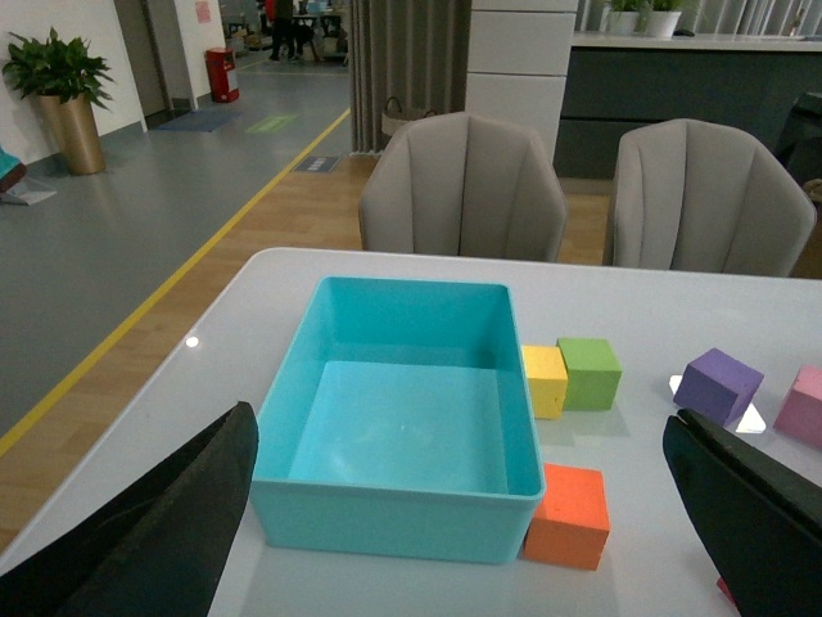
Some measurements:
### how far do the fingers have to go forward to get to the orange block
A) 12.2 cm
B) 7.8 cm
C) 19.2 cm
C) 19.2 cm

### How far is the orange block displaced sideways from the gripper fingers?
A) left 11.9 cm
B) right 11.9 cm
B) right 11.9 cm

